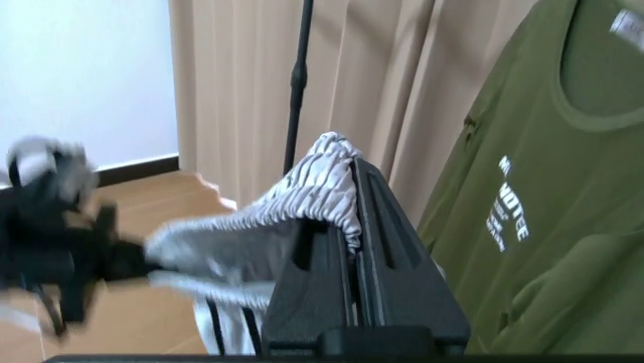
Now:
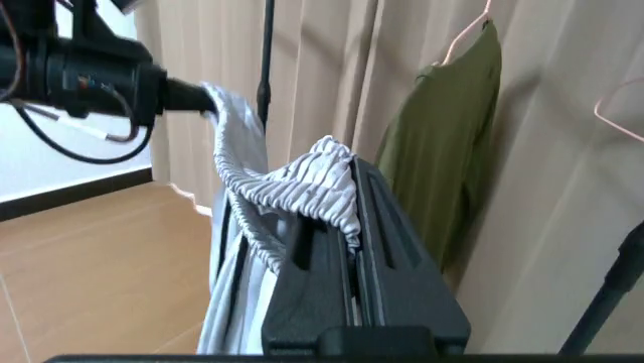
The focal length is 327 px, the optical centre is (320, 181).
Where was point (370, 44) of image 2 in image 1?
[428, 25]
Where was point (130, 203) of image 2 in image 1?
[155, 191]
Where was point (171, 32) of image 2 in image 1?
[205, 13]
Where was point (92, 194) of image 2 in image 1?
[119, 179]
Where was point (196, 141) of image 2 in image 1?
[225, 131]
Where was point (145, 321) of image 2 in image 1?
[161, 316]
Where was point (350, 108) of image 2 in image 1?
[397, 100]
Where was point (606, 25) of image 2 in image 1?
out of view
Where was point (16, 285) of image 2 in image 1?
hidden
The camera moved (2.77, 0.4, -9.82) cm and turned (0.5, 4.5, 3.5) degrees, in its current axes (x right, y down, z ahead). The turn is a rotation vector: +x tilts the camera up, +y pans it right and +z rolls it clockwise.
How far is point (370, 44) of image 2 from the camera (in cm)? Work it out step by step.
Match in image 1: (428, 25)
Lens distortion: small
Without the rotation = (428, 25) rotated by (-0.5, -4.5, -3.5) degrees = (391, 26)
Disparity in x = 391 − 370 = 21 px
Pixels from centre = 391 − 320 = 71 px
Depth = (focal length × move right − pixels from centre × move ahead) / disparity = (327 × 2.77 − 71 × (-9.82)) / 21 = (905.79 − (-697.22)) / 21 = 1603.01 / 21 = 76.3 cm
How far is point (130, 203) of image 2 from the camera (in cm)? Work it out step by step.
Match in image 1: (155, 191)
Lens distortion: small
Without the rotation = (155, 191) rotated by (-0.5, -4.5, -3.5) degrees = (122, 206)
Disparity in x = 122 − 130 = -8 px, too small to triangulate
Depth ≈ 163.4 cm
